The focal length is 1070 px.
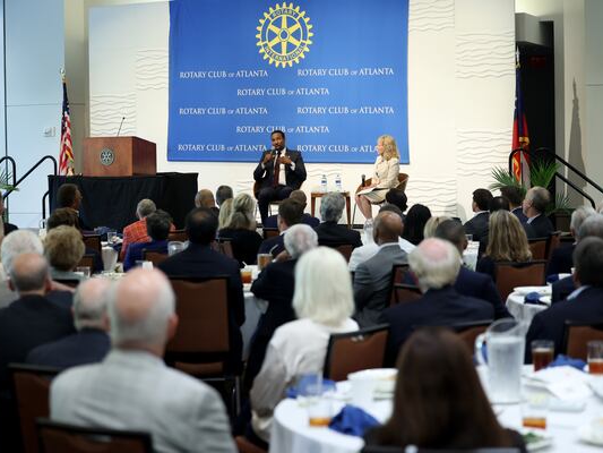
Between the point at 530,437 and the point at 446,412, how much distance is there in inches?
34.3

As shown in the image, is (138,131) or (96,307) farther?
(138,131)

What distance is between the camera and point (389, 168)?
44.6 feet

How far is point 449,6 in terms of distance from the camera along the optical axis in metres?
14.6

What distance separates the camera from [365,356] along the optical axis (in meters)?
4.11

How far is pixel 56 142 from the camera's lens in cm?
1683

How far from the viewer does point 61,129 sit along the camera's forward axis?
16.2 metres

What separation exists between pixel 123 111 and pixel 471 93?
17.9ft

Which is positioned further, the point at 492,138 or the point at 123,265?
the point at 492,138

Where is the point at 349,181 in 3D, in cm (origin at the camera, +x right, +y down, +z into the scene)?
(68, -64, 1518)

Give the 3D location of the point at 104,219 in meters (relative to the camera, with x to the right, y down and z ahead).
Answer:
(-2.44, -0.09, 13.21)

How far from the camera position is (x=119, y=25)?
54.6 feet

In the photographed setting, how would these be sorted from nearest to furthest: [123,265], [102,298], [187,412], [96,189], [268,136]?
[187,412], [102,298], [123,265], [96,189], [268,136]

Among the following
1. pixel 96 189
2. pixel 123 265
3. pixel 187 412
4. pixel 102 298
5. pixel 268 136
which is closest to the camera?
pixel 187 412

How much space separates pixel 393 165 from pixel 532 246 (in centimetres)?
513

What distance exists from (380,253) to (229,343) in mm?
1085

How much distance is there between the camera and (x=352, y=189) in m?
15.2

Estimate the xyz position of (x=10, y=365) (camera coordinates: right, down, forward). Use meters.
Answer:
(-0.95, 0.45, 3.47)

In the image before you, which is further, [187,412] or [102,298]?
[102,298]

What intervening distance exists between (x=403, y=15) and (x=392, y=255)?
29.6 ft

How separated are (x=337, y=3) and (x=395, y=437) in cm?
1328

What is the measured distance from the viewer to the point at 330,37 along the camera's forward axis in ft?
49.8

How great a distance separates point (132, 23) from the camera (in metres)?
16.6
